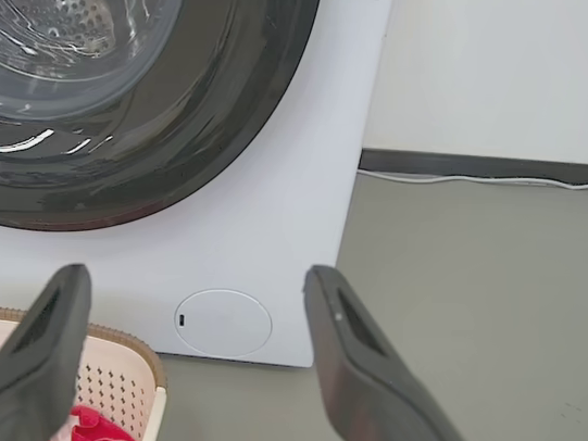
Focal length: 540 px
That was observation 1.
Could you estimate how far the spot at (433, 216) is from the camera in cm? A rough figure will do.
89 centimetres
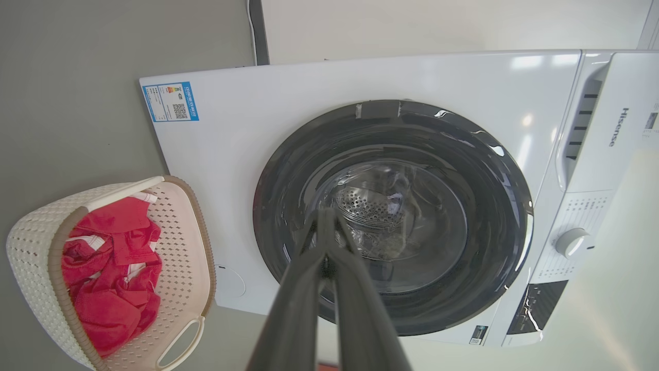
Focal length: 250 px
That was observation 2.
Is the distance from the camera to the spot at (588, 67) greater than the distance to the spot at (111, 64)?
no
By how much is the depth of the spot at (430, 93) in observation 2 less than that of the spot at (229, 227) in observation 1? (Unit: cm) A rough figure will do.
13 centimetres
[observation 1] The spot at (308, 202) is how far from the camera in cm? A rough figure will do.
49 centimetres
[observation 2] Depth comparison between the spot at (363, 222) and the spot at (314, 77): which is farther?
the spot at (363, 222)
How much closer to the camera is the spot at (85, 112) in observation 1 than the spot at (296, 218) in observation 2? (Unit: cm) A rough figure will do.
7 centimetres
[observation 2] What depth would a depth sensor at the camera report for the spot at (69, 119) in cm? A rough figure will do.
34 centimetres
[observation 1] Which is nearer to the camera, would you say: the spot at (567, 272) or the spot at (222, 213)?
the spot at (222, 213)
